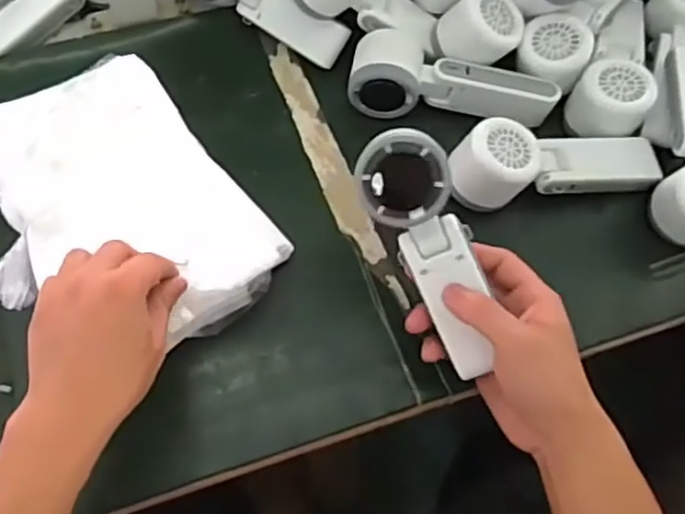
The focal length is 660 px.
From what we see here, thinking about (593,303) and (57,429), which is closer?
(57,429)

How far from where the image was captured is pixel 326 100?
0.584 metres

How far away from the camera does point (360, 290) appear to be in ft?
1.690

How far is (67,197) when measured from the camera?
1.529ft

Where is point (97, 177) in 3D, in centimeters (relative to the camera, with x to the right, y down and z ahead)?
(-18.2, -5.9, 47.2)

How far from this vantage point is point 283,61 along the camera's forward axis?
60.0 centimetres

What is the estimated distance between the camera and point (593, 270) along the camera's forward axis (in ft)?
1.818

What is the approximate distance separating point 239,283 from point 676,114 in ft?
1.201

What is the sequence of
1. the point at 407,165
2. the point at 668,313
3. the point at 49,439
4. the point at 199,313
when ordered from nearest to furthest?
the point at 49,439 < the point at 407,165 < the point at 199,313 < the point at 668,313

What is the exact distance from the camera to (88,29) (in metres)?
0.603

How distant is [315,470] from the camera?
3.800 feet

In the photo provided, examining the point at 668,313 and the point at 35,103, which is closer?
the point at 35,103

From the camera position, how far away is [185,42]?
1.930ft

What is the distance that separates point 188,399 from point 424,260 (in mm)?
194

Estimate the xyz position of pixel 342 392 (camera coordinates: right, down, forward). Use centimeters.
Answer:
(-0.2, 9.6, 48.1)

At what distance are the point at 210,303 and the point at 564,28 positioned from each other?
1.195 ft

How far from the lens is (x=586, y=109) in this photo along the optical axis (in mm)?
567

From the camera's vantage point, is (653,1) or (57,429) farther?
(653,1)

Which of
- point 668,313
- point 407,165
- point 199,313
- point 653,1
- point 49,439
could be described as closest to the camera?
point 49,439

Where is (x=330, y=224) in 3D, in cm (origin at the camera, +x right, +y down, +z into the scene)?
(-1.1, -2.6, 53.6)

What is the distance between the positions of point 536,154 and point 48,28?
0.445 metres

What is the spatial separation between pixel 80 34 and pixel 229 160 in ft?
0.703

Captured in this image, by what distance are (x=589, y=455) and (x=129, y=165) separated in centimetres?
36.1
